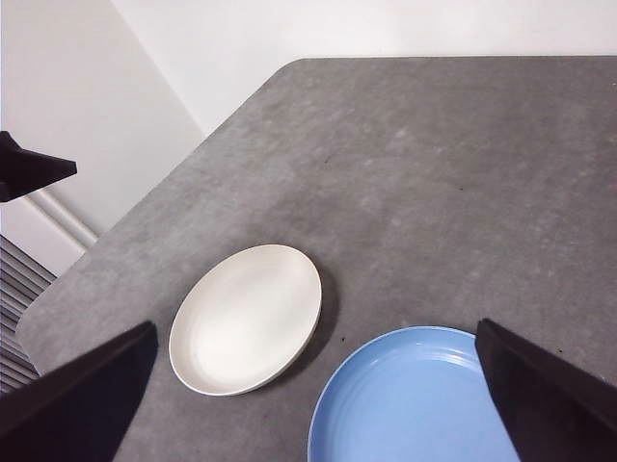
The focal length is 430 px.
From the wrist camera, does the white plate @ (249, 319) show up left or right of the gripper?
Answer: left
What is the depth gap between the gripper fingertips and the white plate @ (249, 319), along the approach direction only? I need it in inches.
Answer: approximately 13.9 in
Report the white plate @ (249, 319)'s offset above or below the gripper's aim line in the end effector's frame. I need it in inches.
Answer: 8.8 in down
